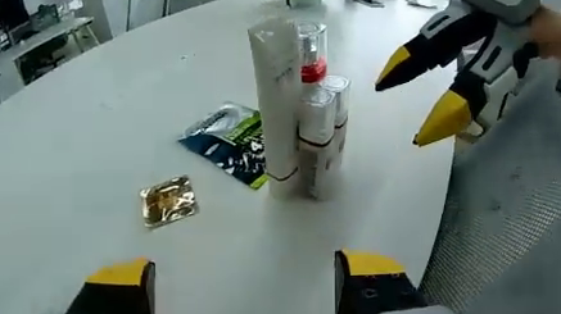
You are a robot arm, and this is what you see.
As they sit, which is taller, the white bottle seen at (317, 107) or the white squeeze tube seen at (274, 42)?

The white squeeze tube is taller.

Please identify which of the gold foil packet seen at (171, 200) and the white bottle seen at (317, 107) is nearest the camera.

The closer one is the white bottle.

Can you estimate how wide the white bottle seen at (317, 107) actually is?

About 29 mm across.

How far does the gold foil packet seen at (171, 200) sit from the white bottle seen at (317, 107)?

They're about 198 mm apart.

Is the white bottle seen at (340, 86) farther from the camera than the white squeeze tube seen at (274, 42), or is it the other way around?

It's the white bottle.

